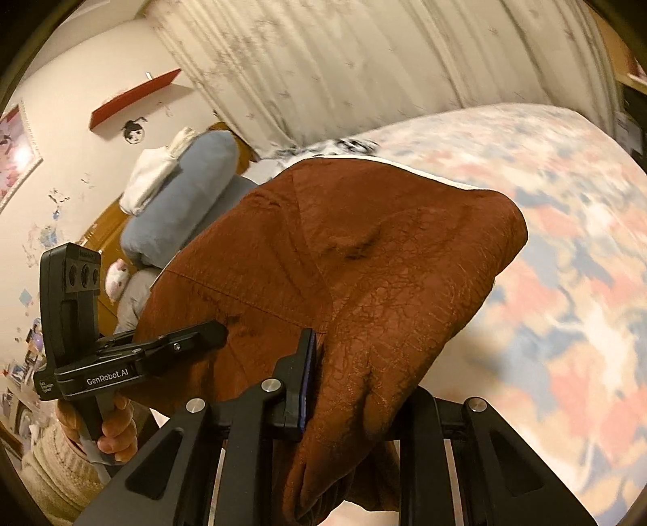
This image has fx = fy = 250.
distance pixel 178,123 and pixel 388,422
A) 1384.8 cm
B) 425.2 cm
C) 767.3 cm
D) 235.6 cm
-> D
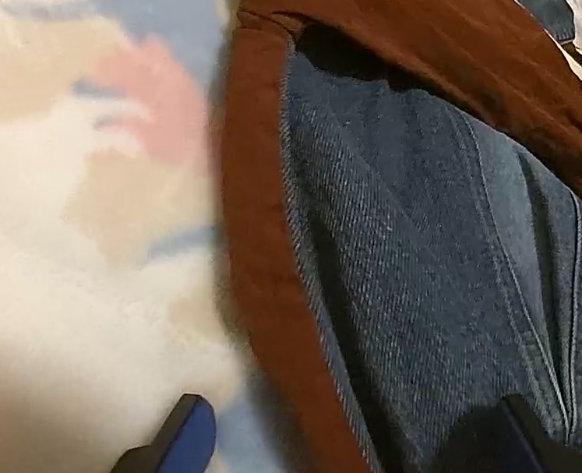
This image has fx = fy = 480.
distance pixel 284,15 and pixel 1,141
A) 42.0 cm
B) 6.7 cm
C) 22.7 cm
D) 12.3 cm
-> D
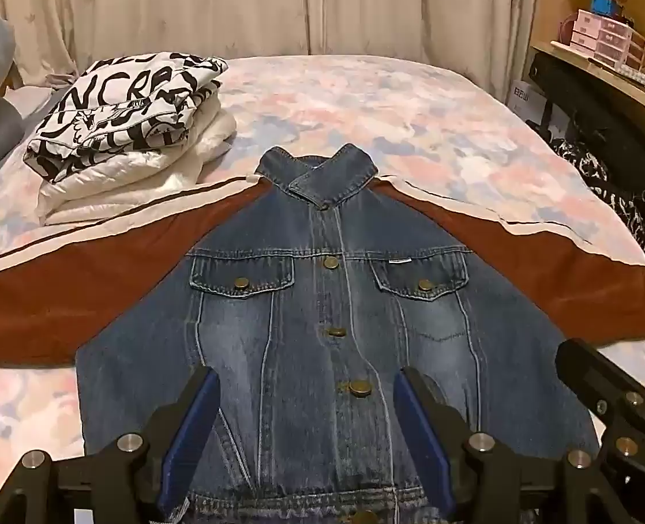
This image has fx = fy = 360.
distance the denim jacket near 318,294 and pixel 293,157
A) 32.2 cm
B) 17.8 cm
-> A
